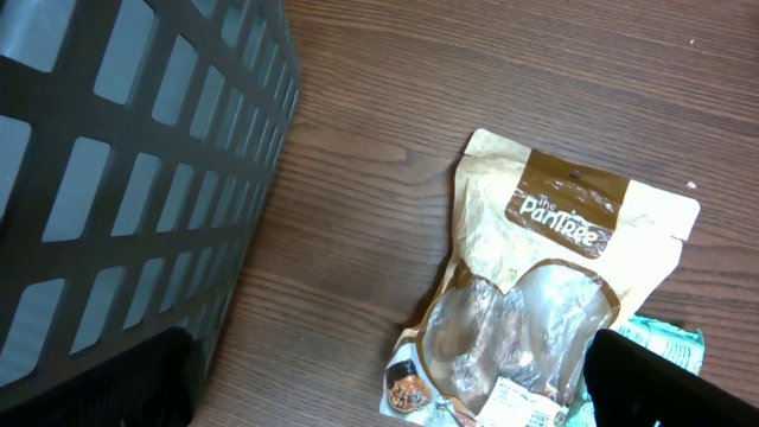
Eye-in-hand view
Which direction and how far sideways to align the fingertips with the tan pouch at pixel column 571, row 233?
0.135 m right.

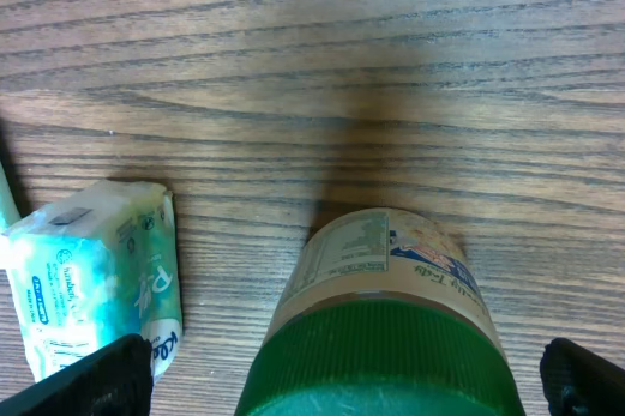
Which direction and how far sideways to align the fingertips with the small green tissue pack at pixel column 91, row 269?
0.072 m left.

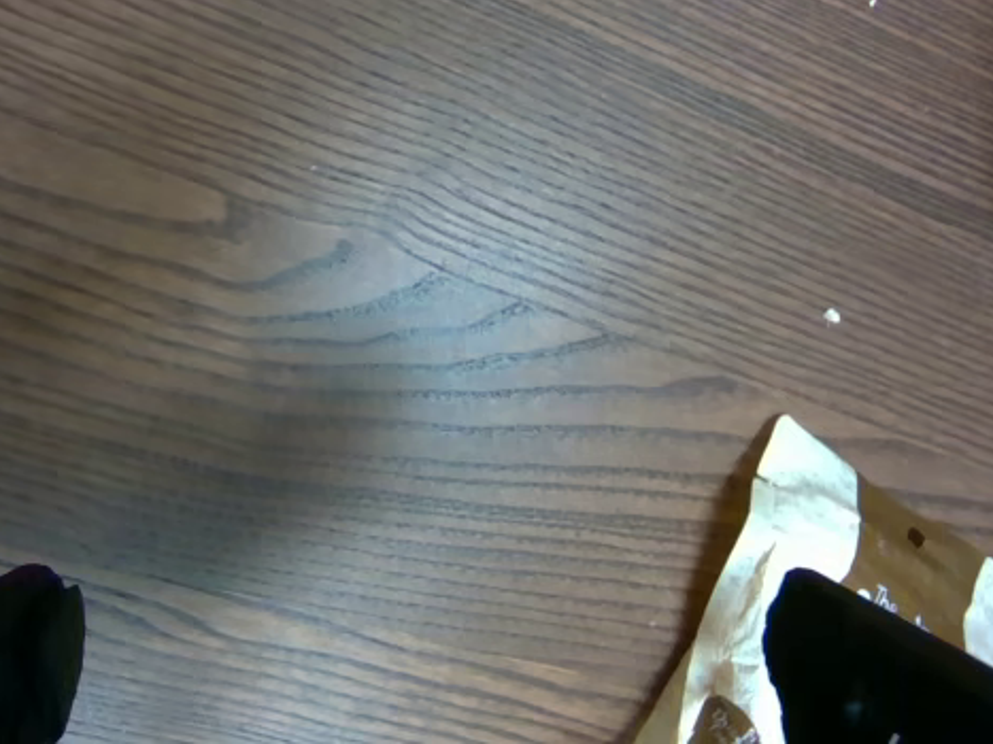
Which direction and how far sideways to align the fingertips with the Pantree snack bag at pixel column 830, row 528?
0.166 m right.

